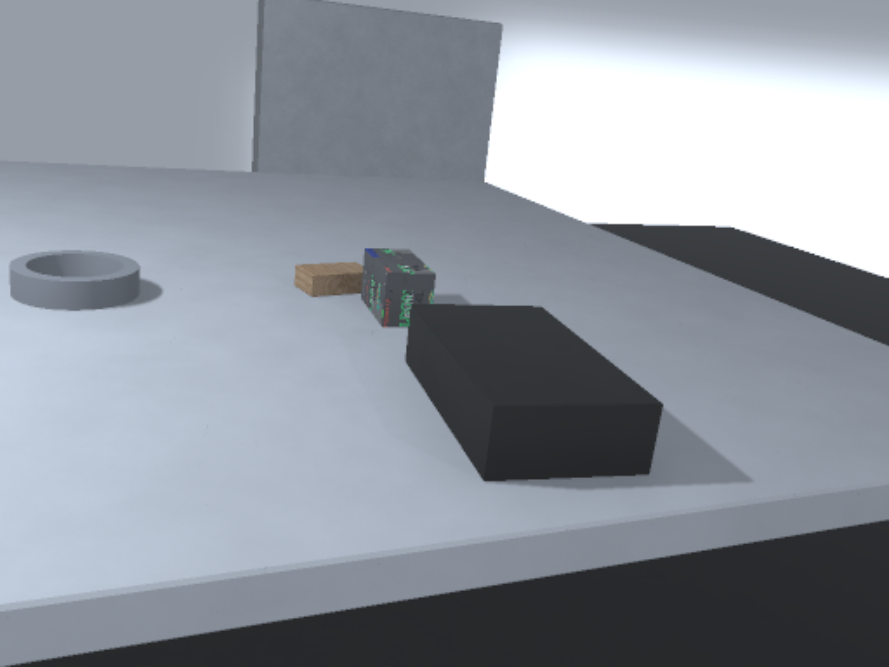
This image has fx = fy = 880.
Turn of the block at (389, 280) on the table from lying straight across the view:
72 deg
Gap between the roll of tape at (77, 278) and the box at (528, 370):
25 cm
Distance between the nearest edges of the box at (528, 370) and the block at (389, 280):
8 cm
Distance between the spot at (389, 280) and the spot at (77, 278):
25 cm
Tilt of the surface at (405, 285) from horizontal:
90 deg
